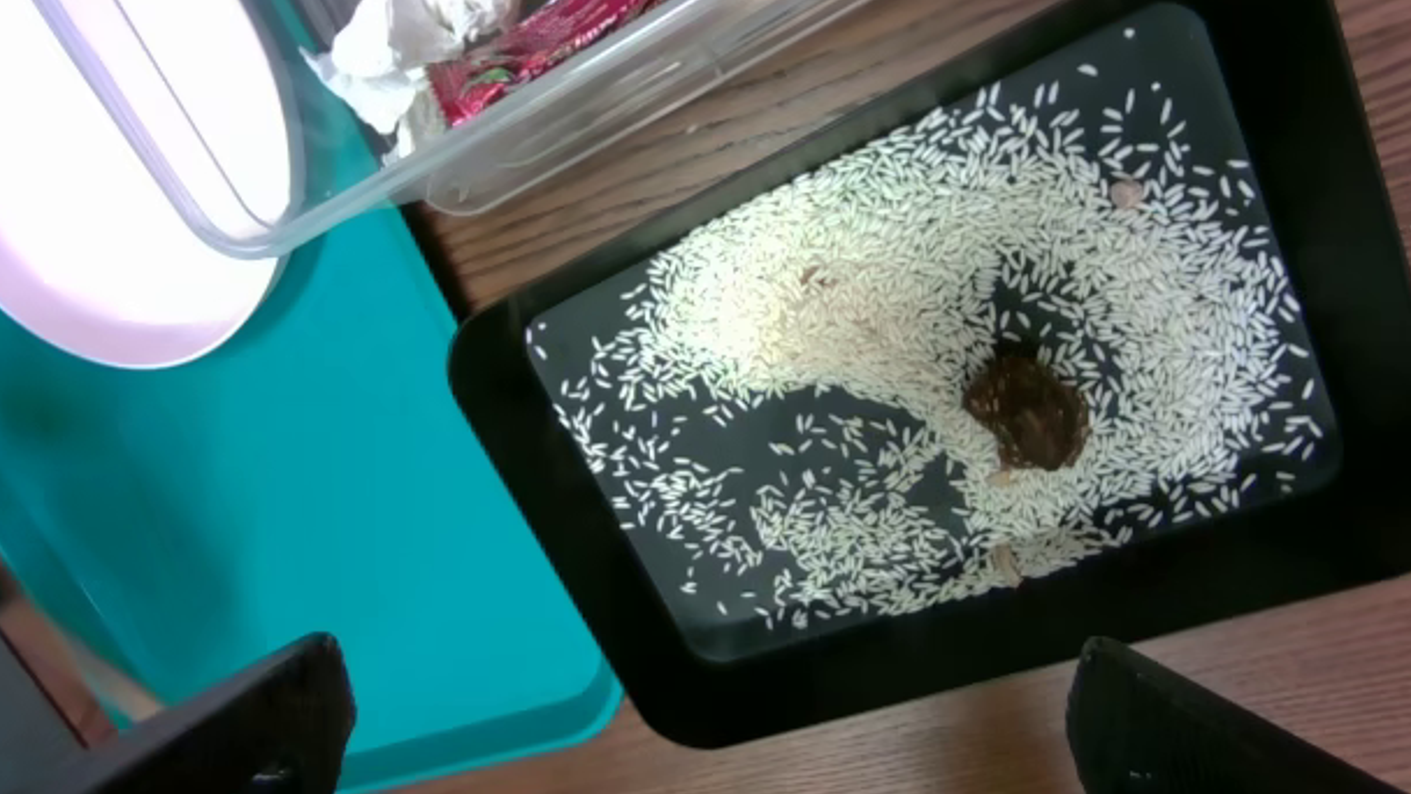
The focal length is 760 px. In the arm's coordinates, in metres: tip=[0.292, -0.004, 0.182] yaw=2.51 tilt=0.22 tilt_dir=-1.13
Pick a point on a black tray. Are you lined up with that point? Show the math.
Black tray: at (1354, 532)
Where the gripper would land: (811, 334)
Error right in the image ≈ 0.179 m
Error up in the image ≈ -0.054 m
Image right, in the arm's axes = (cos(yaw), sin(yaw)) = (cos(2.51), sin(2.51)) = (-0.807, 0.590)
Image up, in the arm's axes = (-sin(yaw), cos(yaw)) = (-0.590, -0.807)
Move = error right · image right + error up · image up = 0.179 · (-0.807, 0.590) + (-0.054) · (-0.590, -0.807) = (-0.113, 0.149) m
Goal = tip + move = (0.292, -0.004) + (-0.113, 0.149) = (0.179, 0.145) m
Length of the move = √((-0.113)² + 0.149²) = 0.187 m
Lined up (within 0.02 m)? 0.187 ≥ 0.02, so no
